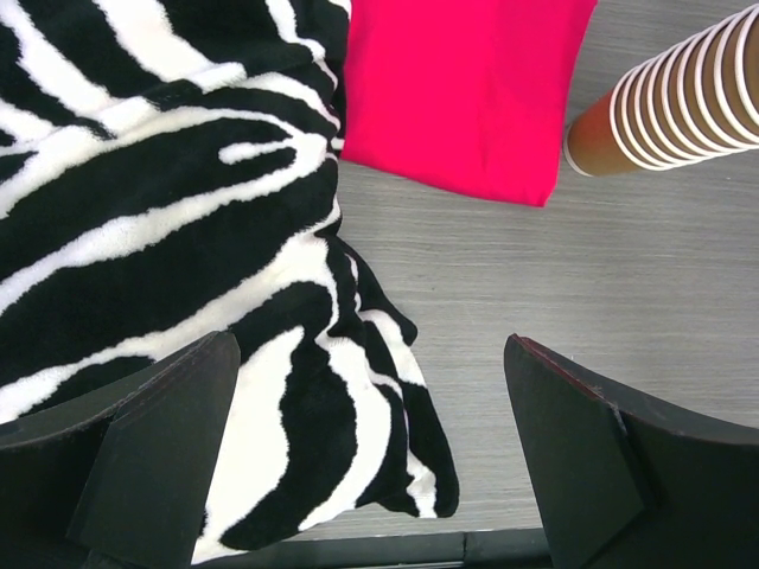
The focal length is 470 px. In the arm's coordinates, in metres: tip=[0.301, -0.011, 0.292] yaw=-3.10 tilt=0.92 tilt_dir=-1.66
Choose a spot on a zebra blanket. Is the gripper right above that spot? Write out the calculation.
Zebra blanket: pixel (170, 127)
Spot straight below the gripper: (331, 323)
Error right in the image ≈ -0.089 m
Error up in the image ≈ 0.105 m
Image right, in the arm's axes = (cos(yaw), sin(yaw)) = (cos(-3.10), sin(-3.10)) = (-0.999, -0.042)
Image up, in the arm's axes = (-sin(yaw), cos(yaw)) = (0.042, -0.999)
Move = error right · image right + error up · image up = -0.089 · (-0.999, -0.042) + 0.105 · (0.042, -0.999) = (0.093, -0.101) m
Goal = tip + move = (0.301, -0.011) + (0.093, -0.101) = (0.394, -0.112) m
Length of the move = √(0.093² + (-0.101)²) = 0.137 m
Lined up (within 0.02 m)? 0.137 ≥ 0.02, so no
